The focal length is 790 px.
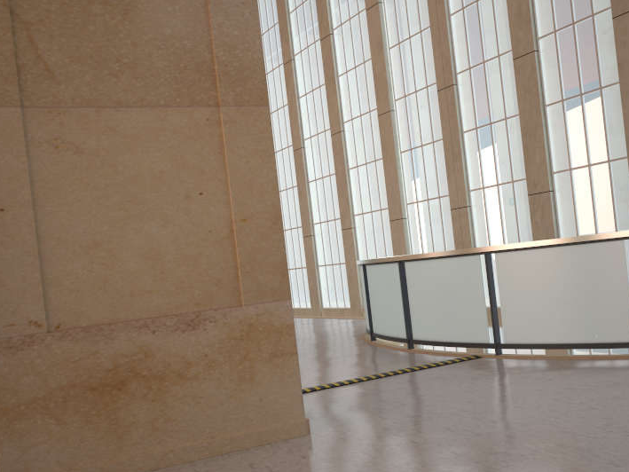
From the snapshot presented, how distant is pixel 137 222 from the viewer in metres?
7.72

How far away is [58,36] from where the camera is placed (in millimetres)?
7537

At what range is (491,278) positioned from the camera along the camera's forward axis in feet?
40.7

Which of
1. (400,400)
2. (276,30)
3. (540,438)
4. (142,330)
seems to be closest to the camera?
(540,438)

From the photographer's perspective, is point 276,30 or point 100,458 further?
point 276,30

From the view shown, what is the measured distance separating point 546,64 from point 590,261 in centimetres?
961

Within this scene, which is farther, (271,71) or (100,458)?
(271,71)

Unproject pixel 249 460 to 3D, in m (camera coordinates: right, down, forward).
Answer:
(-0.62, 2.15, 7.43)

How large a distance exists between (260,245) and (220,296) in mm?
687

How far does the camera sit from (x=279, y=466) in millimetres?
7098

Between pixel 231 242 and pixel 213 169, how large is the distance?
0.76m

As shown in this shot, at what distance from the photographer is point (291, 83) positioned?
31.6 metres

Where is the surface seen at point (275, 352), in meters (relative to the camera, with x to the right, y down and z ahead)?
(-0.41, 1.23, 8.22)

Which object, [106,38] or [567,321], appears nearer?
[106,38]

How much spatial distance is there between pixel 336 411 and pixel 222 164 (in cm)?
333

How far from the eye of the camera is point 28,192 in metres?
7.27

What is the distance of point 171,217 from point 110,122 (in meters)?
1.07

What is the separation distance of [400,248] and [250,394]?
17.9 meters

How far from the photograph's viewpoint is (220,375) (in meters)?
7.93

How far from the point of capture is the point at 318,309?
3124cm

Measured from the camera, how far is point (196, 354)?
25.7 ft

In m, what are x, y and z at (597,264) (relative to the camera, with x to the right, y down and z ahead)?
(4.04, 0.41, 11.06)

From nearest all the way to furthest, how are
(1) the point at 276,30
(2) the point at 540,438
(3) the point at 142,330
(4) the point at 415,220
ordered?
(2) the point at 540,438 → (3) the point at 142,330 → (4) the point at 415,220 → (1) the point at 276,30
